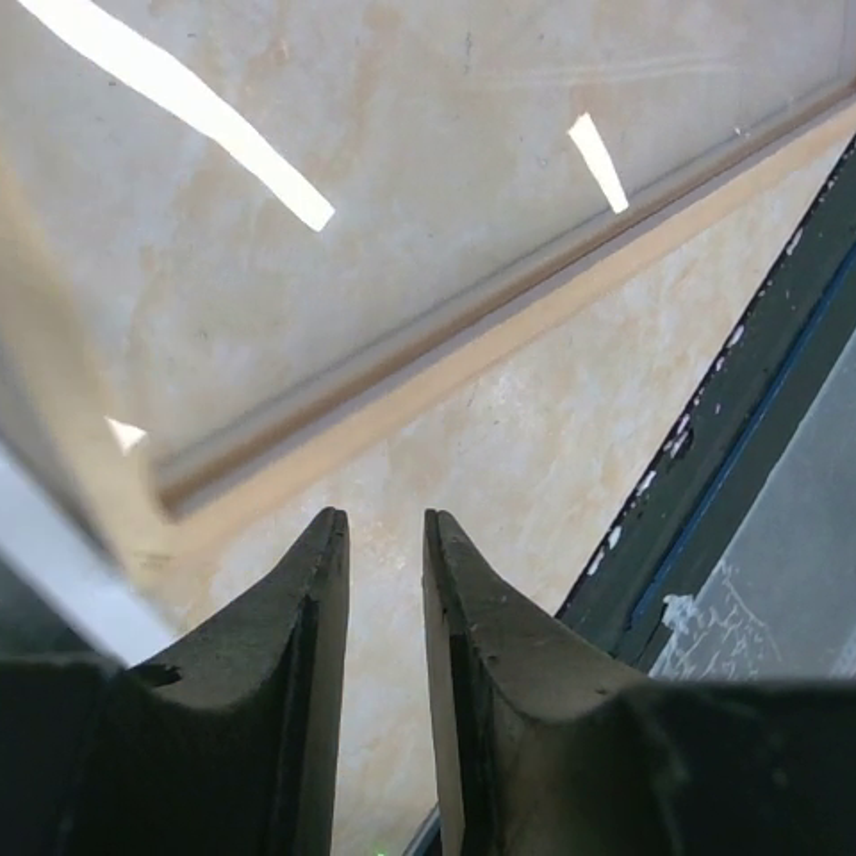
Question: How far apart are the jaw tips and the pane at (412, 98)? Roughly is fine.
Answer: My estimate: 14 cm.

